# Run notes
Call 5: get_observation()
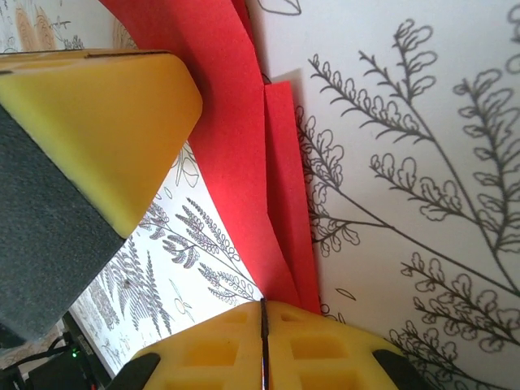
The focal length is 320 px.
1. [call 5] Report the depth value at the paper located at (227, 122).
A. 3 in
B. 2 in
A
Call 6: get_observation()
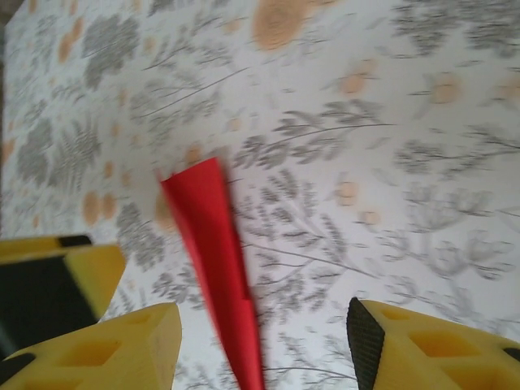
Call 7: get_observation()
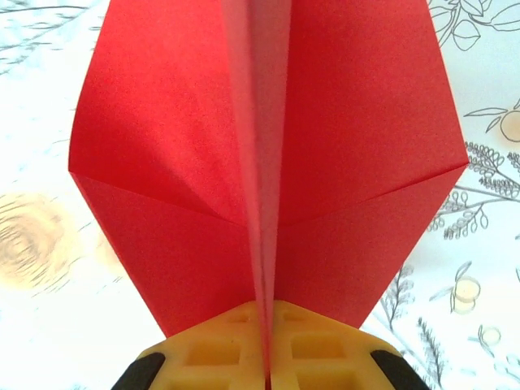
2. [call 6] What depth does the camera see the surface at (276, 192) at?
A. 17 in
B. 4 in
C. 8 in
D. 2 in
C
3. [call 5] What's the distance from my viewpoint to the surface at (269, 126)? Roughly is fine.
3 in
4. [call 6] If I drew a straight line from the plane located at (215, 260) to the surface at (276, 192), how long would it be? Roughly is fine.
3 in
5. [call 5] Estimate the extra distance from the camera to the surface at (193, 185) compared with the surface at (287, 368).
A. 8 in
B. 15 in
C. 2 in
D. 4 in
C
